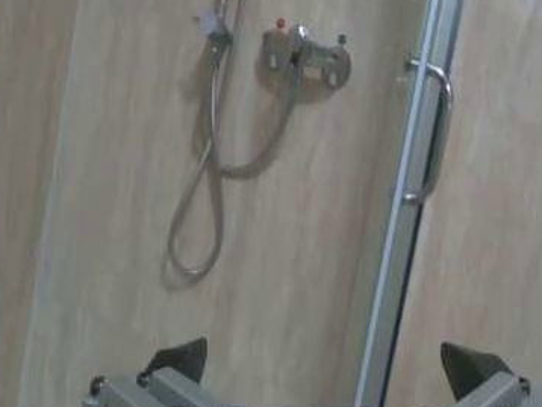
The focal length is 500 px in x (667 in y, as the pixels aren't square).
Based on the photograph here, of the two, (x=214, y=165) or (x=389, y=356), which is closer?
(x=389, y=356)

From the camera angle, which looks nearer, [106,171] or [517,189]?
[517,189]

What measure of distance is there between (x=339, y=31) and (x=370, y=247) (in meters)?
0.41

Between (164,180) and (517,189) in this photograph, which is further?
(164,180)

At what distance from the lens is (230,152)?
4.131 ft

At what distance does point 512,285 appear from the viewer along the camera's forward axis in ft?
3.77

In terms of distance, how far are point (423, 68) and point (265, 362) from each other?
732mm

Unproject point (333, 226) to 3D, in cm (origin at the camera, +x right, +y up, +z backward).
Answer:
(15.8, -4.0, -122.0)

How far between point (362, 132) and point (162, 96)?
1.693 feet

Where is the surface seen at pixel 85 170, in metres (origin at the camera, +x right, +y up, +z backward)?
(-0.485, 0.068, -1.326)

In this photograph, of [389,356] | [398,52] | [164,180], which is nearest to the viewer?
[389,356]

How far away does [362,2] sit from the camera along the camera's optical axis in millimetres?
1192

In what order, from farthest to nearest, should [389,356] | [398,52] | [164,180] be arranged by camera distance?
[164,180]
[398,52]
[389,356]

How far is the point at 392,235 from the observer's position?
2.485 ft

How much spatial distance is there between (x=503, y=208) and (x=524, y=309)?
7.46 inches

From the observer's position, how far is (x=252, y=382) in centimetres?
126.8

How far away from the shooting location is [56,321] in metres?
1.35

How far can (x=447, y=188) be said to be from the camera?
1160mm

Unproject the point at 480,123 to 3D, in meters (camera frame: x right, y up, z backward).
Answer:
(0.503, 0.145, -1.149)

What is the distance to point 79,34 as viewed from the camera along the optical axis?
1.32 metres

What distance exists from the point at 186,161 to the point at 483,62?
0.75 metres

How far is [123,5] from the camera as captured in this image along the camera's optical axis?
1297mm

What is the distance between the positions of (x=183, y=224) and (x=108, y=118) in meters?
0.29
